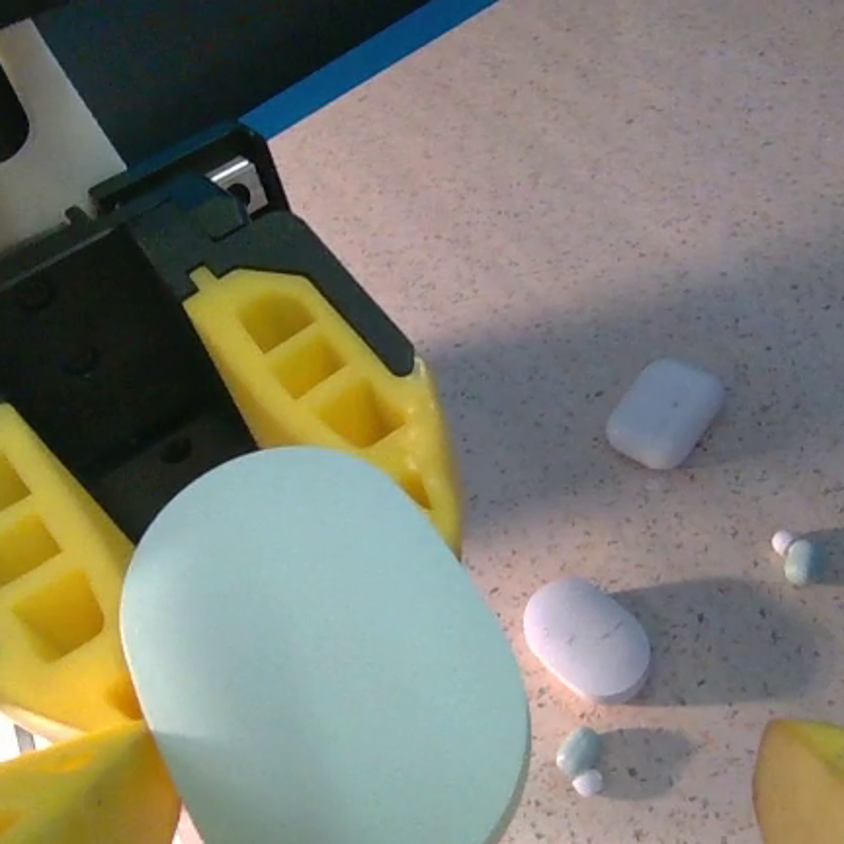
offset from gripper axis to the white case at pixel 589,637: right 54 mm / down 131 mm
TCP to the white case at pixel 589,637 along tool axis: 191 mm
